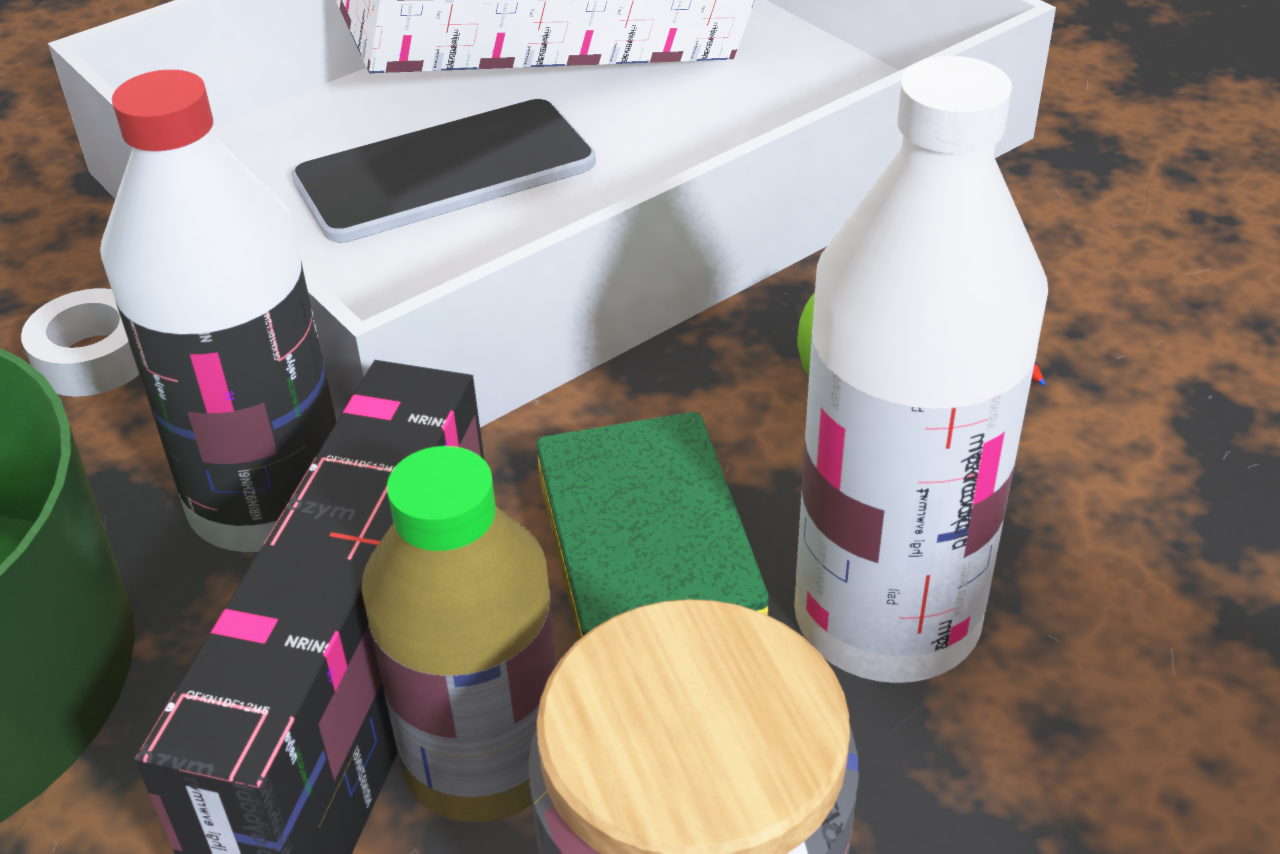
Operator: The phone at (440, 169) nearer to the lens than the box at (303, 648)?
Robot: no
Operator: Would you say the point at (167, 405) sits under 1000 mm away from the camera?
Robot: yes
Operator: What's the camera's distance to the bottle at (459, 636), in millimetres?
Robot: 442 mm
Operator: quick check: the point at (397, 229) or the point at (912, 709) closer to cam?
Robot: the point at (912, 709)
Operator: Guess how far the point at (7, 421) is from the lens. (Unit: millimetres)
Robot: 568 mm
